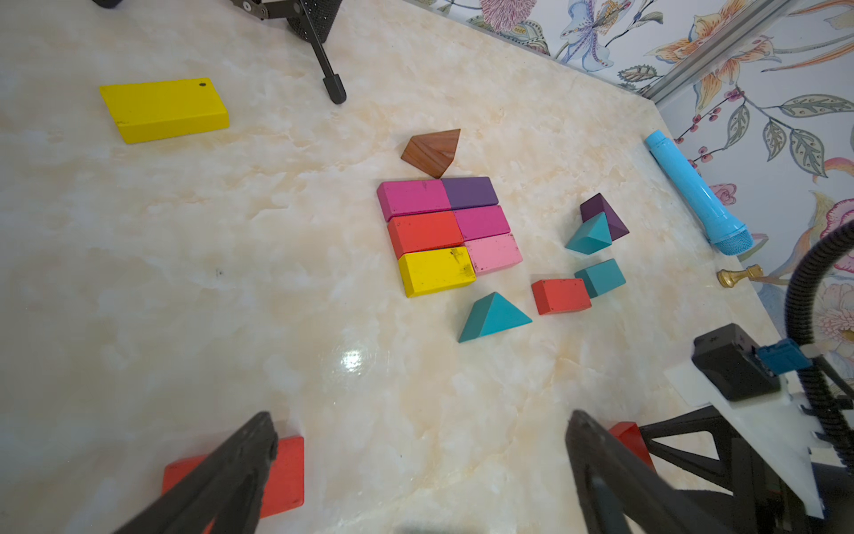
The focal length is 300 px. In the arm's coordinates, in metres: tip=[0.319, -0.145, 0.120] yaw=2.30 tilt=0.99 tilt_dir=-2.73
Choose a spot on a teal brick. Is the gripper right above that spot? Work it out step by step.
Teal brick: at (591, 238)
Going straight down, the gripper lands at: (347, 422)
Gap right in the picture ≈ 0.240 m
Gap up in the picture ≈ 0.164 m
Picture right, in the arm's axes = (cos(yaw), sin(yaw)) = (cos(2.30), sin(2.30)) = (-0.666, 0.746)
Picture up, in the arm's axes = (-sin(yaw), cos(yaw)) = (-0.746, -0.666)
Move = gap right × picture right + gap up × picture up = 0.240 × (-0.666, 0.746) + 0.164 × (-0.746, -0.666) = (-0.282, 0.070) m
New position = tip + move = (0.319, -0.145) + (-0.282, 0.070) = (0.037, -0.075) m
Distance to move = √((-0.282)² + 0.070²) = 0.291 m
Lined up (within 0.02 m)? 0.291 ≥ 0.02, so no
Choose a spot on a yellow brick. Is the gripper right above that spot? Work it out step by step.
Yellow brick: at (158, 110)
Going straight down, the gripper lands at: (347, 422)
Gap right in the picture ≈ -0.140 m
Gap up in the picture ≈ 0.167 m
Picture right, in the arm's axes = (cos(yaw), sin(yaw)) = (cos(2.30), sin(2.30)) = (-0.666, 0.746)
Picture up, in the arm's axes = (-sin(yaw), cos(yaw)) = (-0.746, -0.666)
Move = gap right × picture right + gap up × picture up = -0.140 × (-0.666, 0.746) + 0.167 × (-0.746, -0.666) = (-0.031, -0.216) m
New position = tip + move = (0.319, -0.145) + (-0.031, -0.216) = (0.288, -0.361) m
Distance to move = √((-0.031)² + (-0.216)²) = 0.218 m
Lined up (within 0.02 m)? 0.218 ≥ 0.02, so no
